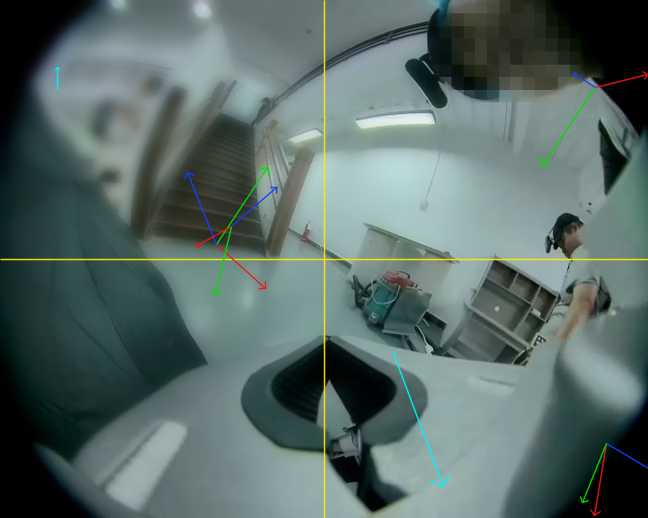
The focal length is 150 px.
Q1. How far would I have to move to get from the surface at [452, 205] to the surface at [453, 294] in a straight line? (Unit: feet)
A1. 3.5 ft

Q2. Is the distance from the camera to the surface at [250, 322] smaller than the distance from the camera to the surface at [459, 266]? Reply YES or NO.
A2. YES

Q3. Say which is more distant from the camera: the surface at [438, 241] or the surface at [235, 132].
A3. the surface at [235, 132]

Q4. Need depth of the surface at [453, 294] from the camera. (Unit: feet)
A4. 4.8 ft

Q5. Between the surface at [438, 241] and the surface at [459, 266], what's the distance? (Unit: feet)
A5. 1.3 ft

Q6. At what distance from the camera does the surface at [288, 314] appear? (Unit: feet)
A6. 3.0 ft

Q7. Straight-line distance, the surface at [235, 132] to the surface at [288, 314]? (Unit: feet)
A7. 14.4 ft

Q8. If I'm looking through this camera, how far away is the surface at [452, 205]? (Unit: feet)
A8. 4.9 ft

